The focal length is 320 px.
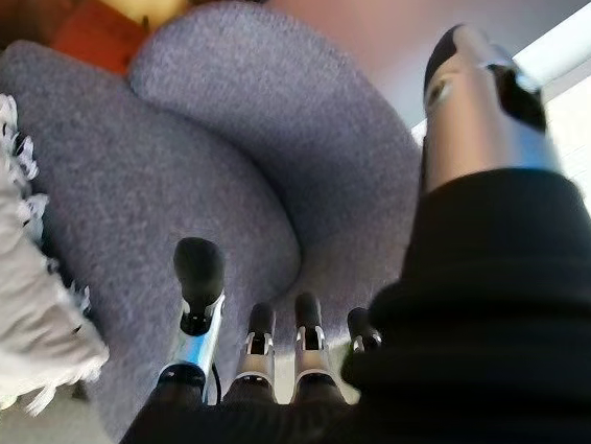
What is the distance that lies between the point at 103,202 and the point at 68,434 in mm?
467

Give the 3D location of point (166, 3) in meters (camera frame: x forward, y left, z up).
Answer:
(1.053, 0.416, 0.705)

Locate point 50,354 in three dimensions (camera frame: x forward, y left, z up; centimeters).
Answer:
(34.1, 26.9, -14.6)

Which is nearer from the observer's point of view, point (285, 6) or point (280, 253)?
point (280, 253)

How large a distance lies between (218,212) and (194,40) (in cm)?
33.0

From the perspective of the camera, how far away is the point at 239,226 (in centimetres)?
65.7

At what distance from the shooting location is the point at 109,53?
1095 millimetres

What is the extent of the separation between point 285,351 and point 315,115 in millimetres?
606

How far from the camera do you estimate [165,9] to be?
1067 mm

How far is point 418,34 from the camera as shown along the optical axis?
1013 millimetres

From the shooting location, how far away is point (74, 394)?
60.0cm

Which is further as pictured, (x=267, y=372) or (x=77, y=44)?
(x=77, y=44)

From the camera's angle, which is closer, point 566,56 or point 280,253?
point 280,253

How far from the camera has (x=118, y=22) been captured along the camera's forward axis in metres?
1.028

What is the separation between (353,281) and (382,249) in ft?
0.423

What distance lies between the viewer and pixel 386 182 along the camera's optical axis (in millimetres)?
840

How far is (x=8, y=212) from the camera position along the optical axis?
0.383 metres

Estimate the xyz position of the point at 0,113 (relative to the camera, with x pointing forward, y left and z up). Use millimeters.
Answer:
(431, 403, 149)

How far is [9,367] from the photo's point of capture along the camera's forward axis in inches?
12.79

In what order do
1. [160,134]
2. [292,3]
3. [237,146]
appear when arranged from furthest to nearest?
[292,3] > [237,146] > [160,134]

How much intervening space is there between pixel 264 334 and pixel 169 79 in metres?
0.646

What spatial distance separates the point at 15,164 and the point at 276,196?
0.581m

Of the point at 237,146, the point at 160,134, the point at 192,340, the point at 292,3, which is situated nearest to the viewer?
the point at 192,340
